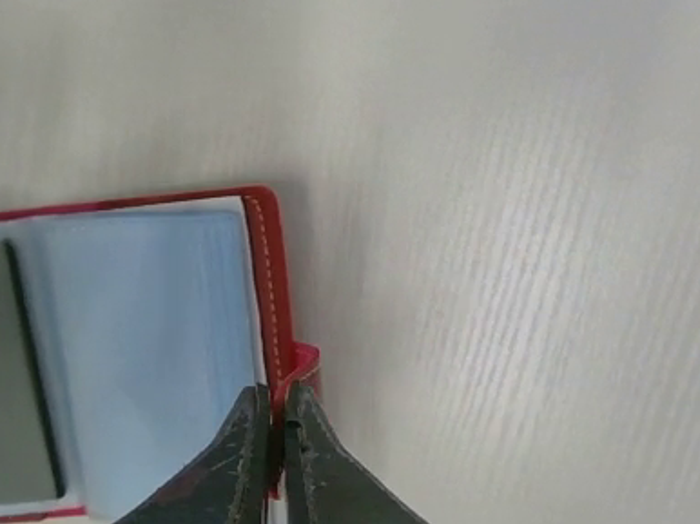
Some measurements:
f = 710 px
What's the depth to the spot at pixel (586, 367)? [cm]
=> 22.2 centimeters
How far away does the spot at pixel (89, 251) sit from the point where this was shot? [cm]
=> 21.0 centimeters
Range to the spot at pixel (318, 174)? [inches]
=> 8.3 inches
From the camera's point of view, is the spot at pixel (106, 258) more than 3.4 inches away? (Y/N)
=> Y
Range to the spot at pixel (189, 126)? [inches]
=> 8.3 inches
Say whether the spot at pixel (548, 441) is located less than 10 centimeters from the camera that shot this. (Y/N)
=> N
